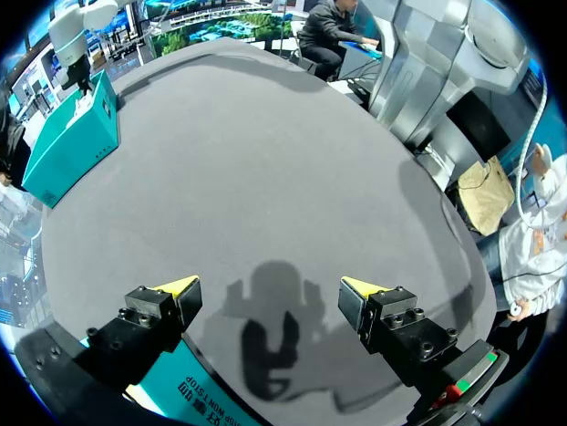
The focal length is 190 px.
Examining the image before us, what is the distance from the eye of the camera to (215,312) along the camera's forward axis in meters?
0.230

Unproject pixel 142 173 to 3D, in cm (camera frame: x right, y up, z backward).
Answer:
(-27.6, 7.7, -30.0)

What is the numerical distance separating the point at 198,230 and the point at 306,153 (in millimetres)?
237

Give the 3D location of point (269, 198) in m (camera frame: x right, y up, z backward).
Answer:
(-0.023, 0.023, -0.308)

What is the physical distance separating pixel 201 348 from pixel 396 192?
43.9 cm

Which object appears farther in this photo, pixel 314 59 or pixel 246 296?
pixel 314 59

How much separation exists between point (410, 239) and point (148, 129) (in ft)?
2.039

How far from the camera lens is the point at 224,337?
21.7cm

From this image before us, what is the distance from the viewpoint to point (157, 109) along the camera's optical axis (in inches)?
14.90

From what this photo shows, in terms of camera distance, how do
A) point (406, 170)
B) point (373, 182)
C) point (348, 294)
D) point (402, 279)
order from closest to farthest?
1. point (348, 294)
2. point (402, 279)
3. point (373, 182)
4. point (406, 170)

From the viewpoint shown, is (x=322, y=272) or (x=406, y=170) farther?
(x=406, y=170)

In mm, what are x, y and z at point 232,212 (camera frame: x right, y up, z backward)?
(-78, 1, -292)

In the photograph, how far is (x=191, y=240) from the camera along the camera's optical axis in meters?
0.266

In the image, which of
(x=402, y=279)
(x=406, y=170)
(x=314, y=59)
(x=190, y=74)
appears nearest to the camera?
(x=402, y=279)

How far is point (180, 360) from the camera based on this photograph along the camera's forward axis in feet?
0.593

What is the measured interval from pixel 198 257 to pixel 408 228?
1.222 feet

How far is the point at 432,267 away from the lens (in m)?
0.288

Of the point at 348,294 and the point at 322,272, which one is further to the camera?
the point at 322,272

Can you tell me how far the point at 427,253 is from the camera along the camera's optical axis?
299 mm

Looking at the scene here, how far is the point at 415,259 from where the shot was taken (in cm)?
29.2

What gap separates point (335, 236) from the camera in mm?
294

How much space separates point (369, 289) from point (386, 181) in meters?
0.332

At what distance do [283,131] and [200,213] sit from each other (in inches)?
9.08
